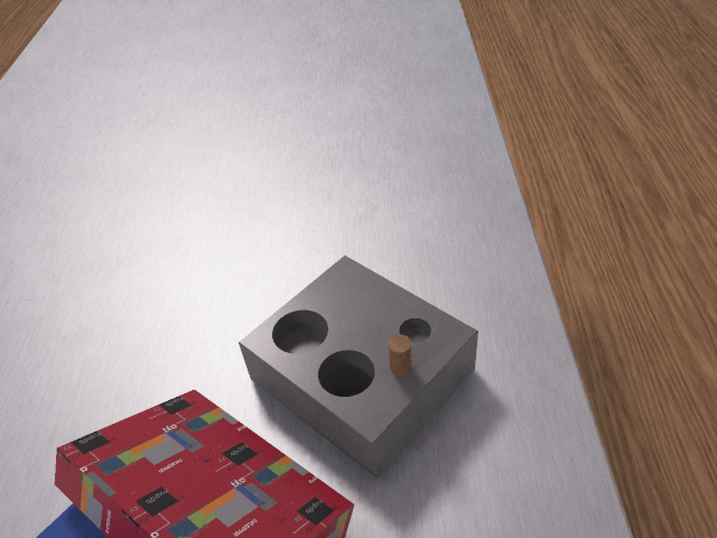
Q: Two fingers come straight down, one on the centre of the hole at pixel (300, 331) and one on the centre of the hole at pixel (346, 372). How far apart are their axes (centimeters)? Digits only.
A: 4.3
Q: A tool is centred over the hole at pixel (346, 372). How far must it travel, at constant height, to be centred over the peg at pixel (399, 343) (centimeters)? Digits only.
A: 3.1
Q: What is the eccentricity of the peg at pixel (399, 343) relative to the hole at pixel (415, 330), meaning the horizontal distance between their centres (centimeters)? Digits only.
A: 2.8
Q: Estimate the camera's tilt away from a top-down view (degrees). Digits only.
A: 45
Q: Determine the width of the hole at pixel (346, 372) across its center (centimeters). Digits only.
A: 3.2
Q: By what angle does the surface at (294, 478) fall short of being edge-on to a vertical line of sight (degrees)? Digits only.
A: 61
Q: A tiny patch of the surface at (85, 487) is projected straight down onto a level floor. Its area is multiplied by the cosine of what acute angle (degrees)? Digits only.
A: 61
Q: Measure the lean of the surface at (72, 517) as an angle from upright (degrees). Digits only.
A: 90
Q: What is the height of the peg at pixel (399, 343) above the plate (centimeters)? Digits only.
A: 2.1
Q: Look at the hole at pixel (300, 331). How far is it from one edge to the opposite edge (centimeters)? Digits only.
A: 3.4
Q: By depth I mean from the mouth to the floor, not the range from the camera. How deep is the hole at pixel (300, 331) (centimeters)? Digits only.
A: 1.7
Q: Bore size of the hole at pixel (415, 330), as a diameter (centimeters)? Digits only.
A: 1.9
